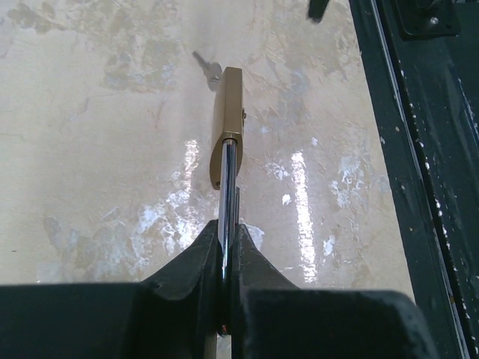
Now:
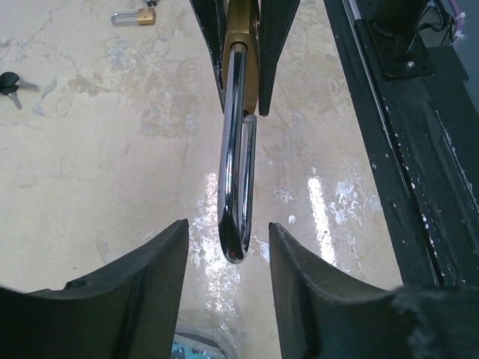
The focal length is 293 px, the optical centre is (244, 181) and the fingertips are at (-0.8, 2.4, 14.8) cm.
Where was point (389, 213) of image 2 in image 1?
[397, 196]
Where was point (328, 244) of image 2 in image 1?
[327, 231]
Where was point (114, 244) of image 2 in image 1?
[67, 223]
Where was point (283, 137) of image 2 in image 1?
[279, 100]
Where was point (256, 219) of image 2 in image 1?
[243, 197]
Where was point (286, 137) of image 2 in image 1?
[283, 101]
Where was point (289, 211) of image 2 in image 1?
[283, 189]
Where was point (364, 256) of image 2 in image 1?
[368, 245]
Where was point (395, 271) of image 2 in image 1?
[402, 264]
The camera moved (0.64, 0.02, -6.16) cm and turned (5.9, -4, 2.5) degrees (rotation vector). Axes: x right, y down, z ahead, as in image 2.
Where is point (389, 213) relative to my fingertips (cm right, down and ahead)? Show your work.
Same point in image 1: (397, 196)
Lens distortion: small
Corrected for the turn = (397, 196) rotated by (-5.9, 4, -2.5) degrees = (427, 220)
Disparity in x = 427 − 389 = 38 px
Pixels from centre = 427 − 244 = 183 px
Depth = (focal length × move right − pixels from centre × move ahead) / disparity = (293 × 0.64 − 183 × (-6.16)) / 38 = (187.52 − (-1127.28)) / 38 = 1314.8 / 38 = 34.6 cm
Right of the camera ≈ 17.3 cm
Down from the camera ≈ 3.8 cm
Offset = (right, down, depth) − fingertips = (17.3, 3.8, 34.6) − (-0.8, 2.4, 14.8) = (18.1, 1.4, 19.8) cm
Between the fingers? no
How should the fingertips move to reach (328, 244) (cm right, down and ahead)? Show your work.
Same point in image 1: (327, 231)
Lens distortion: small
Corrected for the turn = (327, 231) rotated by (-5.9, 4, -2.5) degrees = (355, 260)
Disparity in x = 355 − 328 = 27 px
Pixels from centre = 355 − 244 = 111 px
Depth = (focal length × move right − pixels from centre × move ahead) / disparity = (293 × 0.64 − 111 × (-6.16)) / 27 = (187.52 − (-683.76)) / 27 = 871.28 / 27 = 32.3 cm
Right of the camera = (x − centre x) × depth / focal length = (328 − 244) × 32.3 / 293 = 9.3 cm
Down from the camera = (y − centre y) × depth / focal length = (244 − 181) × 32.3 / 293 = 6.9 cm
Offset = (right, down, depth) − fingertips = (9.3, 6.9, 32.3) − (-0.8, 2.4, 14.8) = (10.1, 4.5, 17.5) cm
Between the fingers? no
